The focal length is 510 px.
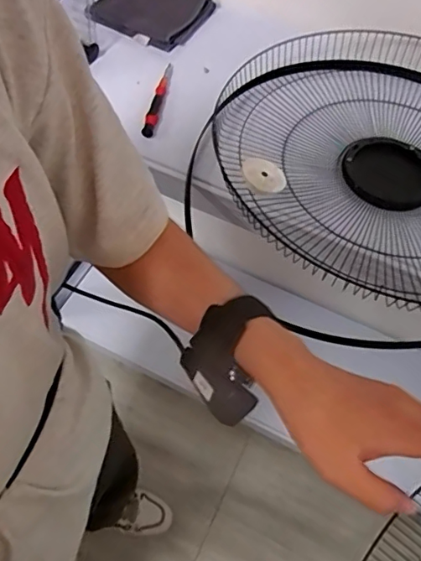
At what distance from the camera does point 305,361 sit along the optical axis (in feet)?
1.193

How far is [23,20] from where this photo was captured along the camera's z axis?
27.6 centimetres

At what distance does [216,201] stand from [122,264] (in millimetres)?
298

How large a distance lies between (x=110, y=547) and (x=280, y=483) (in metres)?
0.469

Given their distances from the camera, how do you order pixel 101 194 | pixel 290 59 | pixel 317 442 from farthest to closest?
pixel 290 59, pixel 101 194, pixel 317 442

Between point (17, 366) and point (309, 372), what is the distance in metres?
0.194

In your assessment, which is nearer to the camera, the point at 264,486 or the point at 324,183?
the point at 324,183

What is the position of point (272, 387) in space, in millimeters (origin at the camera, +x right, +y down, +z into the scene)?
(42, 73, 354)

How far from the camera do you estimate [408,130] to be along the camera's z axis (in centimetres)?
78.5

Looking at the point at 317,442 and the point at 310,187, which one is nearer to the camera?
the point at 317,442

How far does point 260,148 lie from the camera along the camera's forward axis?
711 mm

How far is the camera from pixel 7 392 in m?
0.330

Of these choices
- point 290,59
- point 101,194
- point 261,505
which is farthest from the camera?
point 261,505

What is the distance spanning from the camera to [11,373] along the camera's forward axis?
326 mm

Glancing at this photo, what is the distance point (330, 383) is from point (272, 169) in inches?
14.95

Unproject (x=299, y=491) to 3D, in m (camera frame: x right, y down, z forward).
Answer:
(0.239, 0.566, 1.399)

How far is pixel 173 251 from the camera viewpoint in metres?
0.425

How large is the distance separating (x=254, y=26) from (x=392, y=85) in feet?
0.913

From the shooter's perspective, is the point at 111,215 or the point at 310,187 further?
the point at 310,187

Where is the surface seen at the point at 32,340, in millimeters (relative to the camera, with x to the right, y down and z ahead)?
(-120, 40, 340)

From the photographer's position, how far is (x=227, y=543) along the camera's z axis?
1.318m

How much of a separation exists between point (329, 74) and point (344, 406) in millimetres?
656

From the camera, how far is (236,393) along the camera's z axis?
1.330 ft
